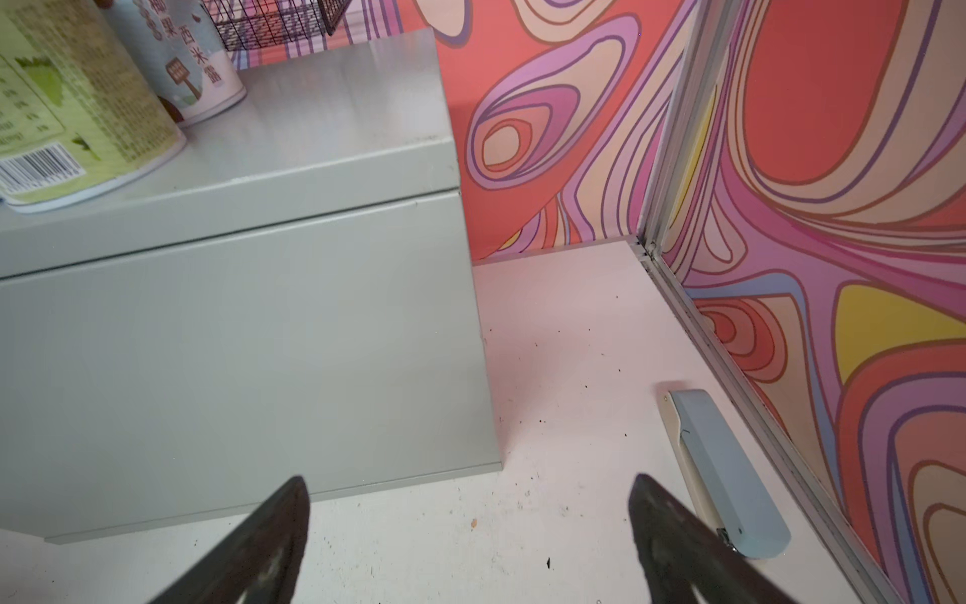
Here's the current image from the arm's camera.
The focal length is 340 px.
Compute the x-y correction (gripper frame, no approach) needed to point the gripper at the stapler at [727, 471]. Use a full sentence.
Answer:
In the tool frame, pointing the fingers straight at the stapler at [727, 471] calls for a shift of 24 cm to the right and 17 cm down.
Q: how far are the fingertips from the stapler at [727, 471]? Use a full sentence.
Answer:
From the end effector fingertips to the stapler at [727, 471] it is 32 cm.
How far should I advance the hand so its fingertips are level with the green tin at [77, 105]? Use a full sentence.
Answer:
Ignoring sideways offset, the green tin at [77, 105] is ahead of the fingertips along the gripper's pointing direction by 9 cm.
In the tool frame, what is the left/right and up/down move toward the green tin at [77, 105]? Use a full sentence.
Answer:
To center the green tin at [77, 105] on the tool axis, the gripper moves 15 cm to the left and 9 cm up.
